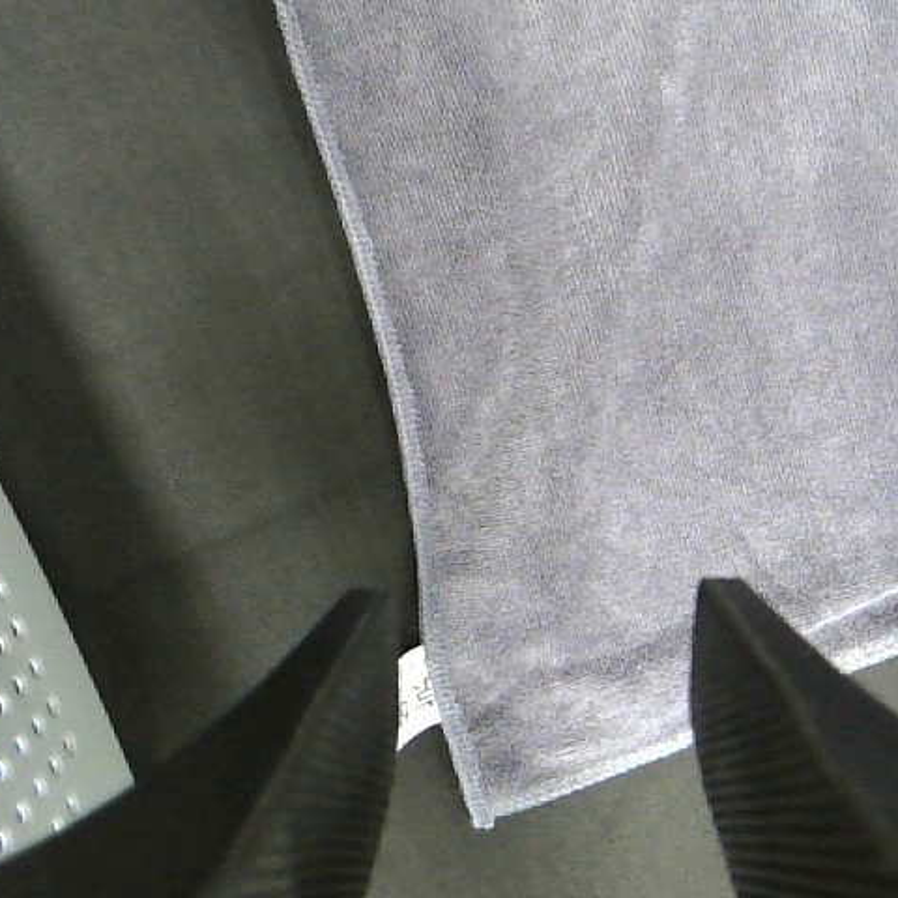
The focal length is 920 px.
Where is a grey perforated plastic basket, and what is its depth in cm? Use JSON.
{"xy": [30, 758], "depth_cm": 20.9}
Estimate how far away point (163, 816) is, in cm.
7.0
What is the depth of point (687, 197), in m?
0.262
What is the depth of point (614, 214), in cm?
26.0
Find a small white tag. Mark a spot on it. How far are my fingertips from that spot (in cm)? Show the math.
Where the fingertips would meet: at (536, 651), depth ≈ 12.1 cm
Small white tag: at (418, 702), depth ≈ 26.6 cm
Forward = object depth - fingertip depth = 26.6 - 12.1 = 14.5 cm
Right of the fingertips ≈ -3.4 cm
Down from the fingertips ≈ 5.3 cm
Distance = √(forward² + right² + down²) = √(14.5² + (-3.4)² + 5.3²) = 15.8 cm
